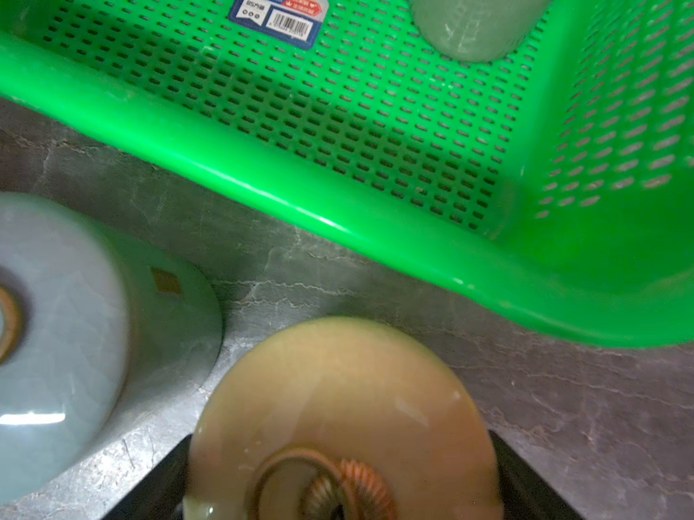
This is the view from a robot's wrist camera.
[INFO] shift to point the fingers at the bright green basket at (569, 181): right 111 mm, then up 58 mm
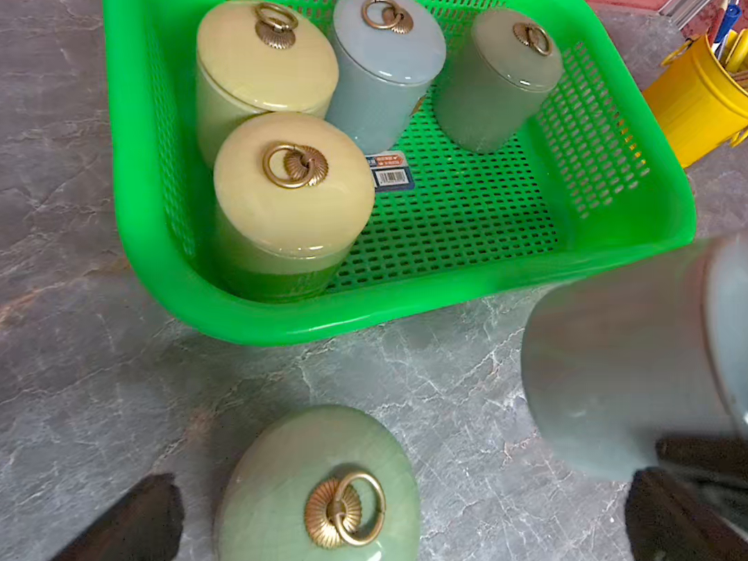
[INFO] shift to point the fingers at the grey canister at (503, 73): right 74 mm, then up 27 mm
